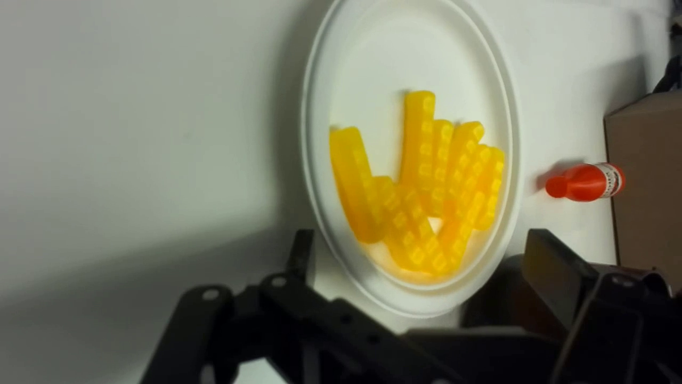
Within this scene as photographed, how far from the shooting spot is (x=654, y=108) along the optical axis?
39.2 cm

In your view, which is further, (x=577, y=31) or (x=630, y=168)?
(x=630, y=168)

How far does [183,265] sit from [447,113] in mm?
167

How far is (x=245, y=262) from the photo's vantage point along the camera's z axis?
0.152 m

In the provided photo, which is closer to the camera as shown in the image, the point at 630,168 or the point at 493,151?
the point at 493,151

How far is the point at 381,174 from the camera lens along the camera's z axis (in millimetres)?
197

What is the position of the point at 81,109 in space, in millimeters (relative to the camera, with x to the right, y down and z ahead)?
(-77, -25, 115)

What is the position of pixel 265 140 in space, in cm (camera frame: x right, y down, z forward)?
(-3.1, -2.1, 15.5)

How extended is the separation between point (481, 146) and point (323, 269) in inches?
4.88

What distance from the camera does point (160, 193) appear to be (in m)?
0.130

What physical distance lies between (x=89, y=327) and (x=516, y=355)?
4.71 inches

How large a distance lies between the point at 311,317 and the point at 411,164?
12.2 cm

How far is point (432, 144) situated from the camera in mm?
208

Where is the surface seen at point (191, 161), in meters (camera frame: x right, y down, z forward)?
(-0.053, -0.011, 0.136)

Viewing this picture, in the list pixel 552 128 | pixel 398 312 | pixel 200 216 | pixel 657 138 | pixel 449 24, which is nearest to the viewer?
pixel 200 216

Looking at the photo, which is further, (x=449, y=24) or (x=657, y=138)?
(x=657, y=138)

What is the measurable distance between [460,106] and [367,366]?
0.636ft

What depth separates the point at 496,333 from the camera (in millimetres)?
94

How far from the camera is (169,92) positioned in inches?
5.15

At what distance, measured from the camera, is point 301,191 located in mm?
167

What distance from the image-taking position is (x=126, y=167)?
0.123 m

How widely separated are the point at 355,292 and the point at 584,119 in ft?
1.043

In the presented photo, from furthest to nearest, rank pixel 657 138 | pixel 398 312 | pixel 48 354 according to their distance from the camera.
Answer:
pixel 657 138 > pixel 398 312 > pixel 48 354
